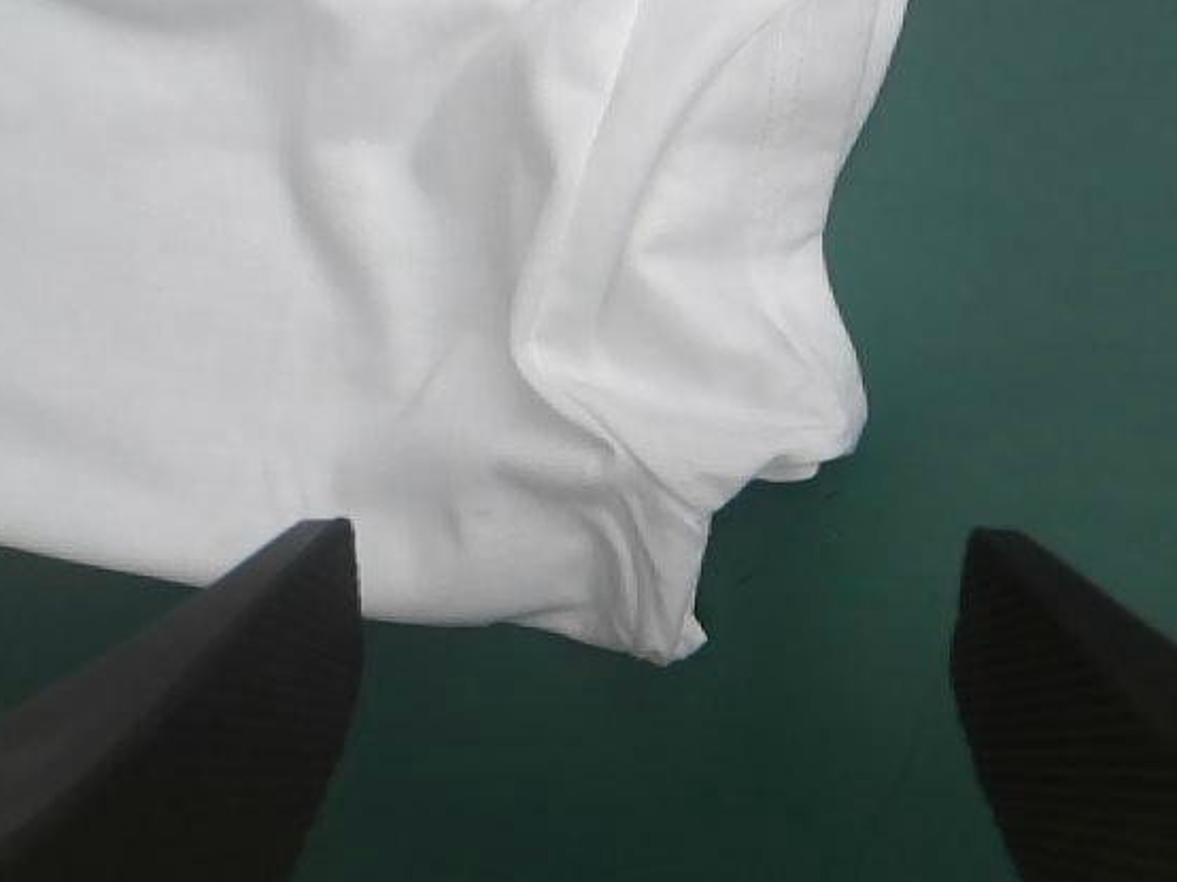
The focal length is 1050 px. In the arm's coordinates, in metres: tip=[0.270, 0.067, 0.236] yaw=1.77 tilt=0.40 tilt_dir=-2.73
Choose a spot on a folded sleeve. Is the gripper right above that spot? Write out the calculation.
Folded sleeve: at (714, 287)
Where the gripper would land: (699, 476)
Gap right in the image ≈ 0.002 m
Gap up in the image ≈ 0.045 m
Image right, in the arm's axes = (cos(yaw), sin(yaw)) = (cos(1.77), sin(1.77)) = (-0.198, 0.980)
Image up, in the arm's axes = (-sin(yaw), cos(yaw)) = (-0.980, -0.198)
Move = gap right × image right + gap up × image up = 0.002 × (-0.198, 0.980) + 0.045 × (-0.980, -0.198) = (-0.044, -0.007) m
New position = tip + move = (0.270, 0.067) + (-0.044, -0.007) = (0.226, 0.060) m
Length of the move = √((-0.044)² + (-0.007)²) = 0.045 m
Lined up (within 0.02 m)? 0.045 ≥ 0.02, so no
